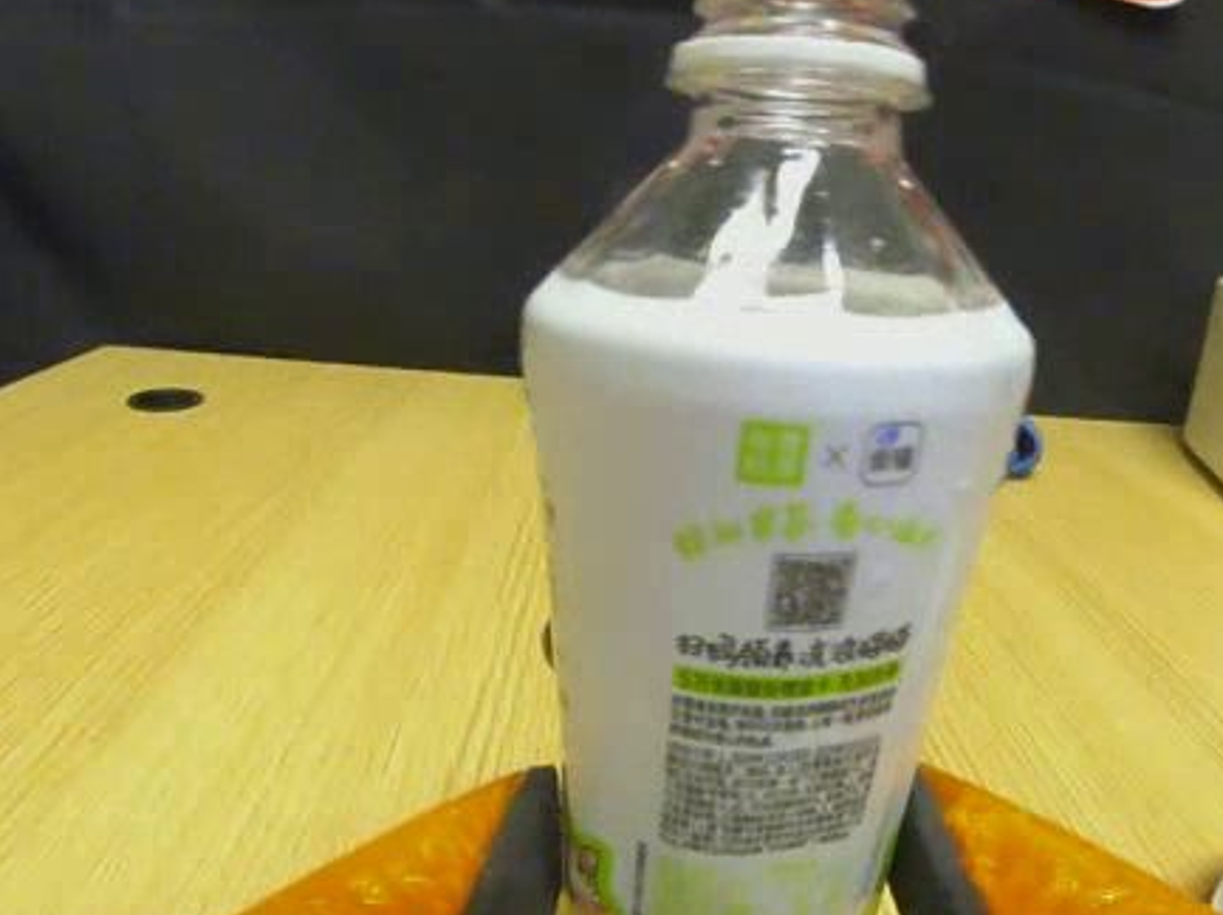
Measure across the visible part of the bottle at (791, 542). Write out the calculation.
Actual size ~ 4.8 cm
Endpoints: (544, 473), (960, 589)
Apparent size = sqrt((960 - 544)**2 + (589 - 473)**2) = 432 px
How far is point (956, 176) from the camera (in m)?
0.630
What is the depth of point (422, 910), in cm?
9.2
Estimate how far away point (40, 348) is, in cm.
62.7
